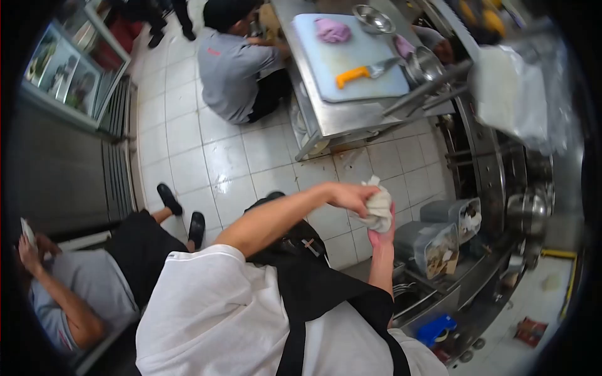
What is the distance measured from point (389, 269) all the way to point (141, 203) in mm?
1669

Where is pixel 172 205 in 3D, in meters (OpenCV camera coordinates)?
(-0.931, 0.169, 1.159)

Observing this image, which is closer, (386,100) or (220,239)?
(220,239)

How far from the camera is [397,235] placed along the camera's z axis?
1.403m

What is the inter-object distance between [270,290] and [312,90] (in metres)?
0.531

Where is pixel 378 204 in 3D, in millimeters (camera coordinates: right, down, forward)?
(181, 52, 432)

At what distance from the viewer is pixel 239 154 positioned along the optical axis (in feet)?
4.326

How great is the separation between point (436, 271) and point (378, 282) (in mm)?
1014

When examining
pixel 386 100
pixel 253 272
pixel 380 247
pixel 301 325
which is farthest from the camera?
pixel 386 100

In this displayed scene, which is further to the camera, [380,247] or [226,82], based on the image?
[226,82]

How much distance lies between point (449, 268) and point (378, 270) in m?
1.063

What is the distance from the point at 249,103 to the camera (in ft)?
4.296

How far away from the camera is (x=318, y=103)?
54.4 cm

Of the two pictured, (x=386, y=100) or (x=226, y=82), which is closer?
(x=386, y=100)

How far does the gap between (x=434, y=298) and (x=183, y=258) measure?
158.7 cm

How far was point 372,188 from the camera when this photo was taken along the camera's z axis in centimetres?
44.6

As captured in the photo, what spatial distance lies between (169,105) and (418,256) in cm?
217.6

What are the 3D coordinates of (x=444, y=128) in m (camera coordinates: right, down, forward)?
(1.388, -0.530, 1.470)

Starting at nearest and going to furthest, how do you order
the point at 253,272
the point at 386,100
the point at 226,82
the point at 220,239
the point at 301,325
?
the point at 301,325 → the point at 220,239 → the point at 253,272 → the point at 386,100 → the point at 226,82

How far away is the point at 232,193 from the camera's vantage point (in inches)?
50.60

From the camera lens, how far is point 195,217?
1213mm

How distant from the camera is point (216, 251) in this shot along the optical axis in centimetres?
25.8

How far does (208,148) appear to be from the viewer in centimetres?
128.8
